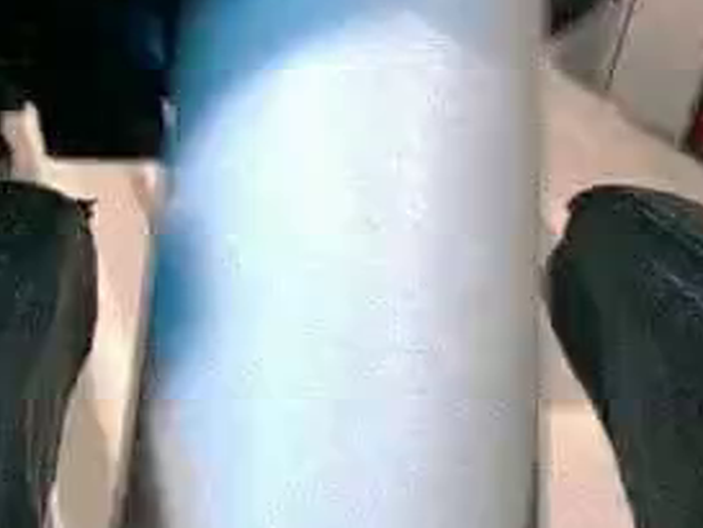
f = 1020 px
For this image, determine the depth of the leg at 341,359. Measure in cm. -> About 8.4 cm.
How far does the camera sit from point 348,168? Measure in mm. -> It's 89 mm away.
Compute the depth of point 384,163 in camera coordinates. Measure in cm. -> About 8.9 cm from the camera.
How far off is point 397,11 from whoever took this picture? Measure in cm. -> 9.1 cm or so.
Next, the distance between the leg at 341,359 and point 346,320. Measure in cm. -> It's about 0.3 cm.
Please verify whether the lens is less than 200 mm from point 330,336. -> Yes.
